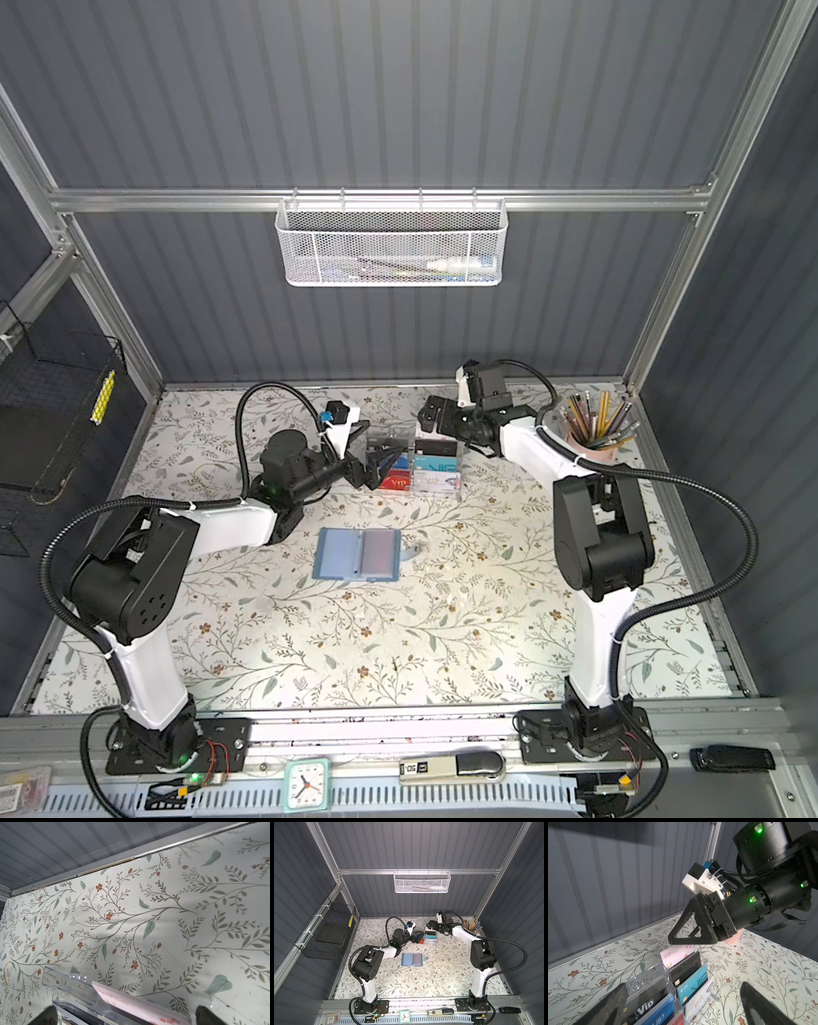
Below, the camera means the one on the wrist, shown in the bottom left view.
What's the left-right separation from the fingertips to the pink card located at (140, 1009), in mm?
11 mm right.
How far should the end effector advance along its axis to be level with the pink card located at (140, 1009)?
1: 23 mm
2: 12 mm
2
